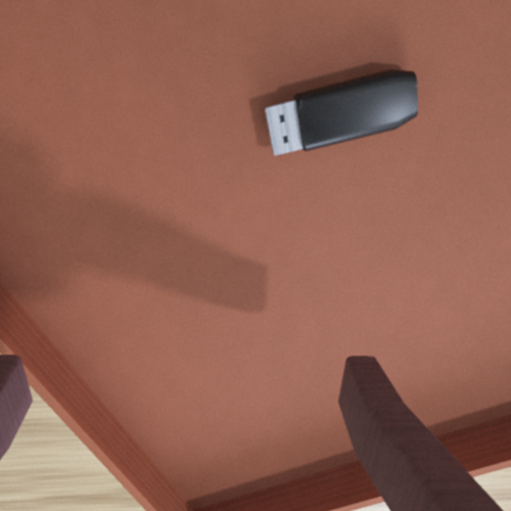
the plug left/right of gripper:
right
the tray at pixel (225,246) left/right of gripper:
right
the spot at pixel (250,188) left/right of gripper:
right
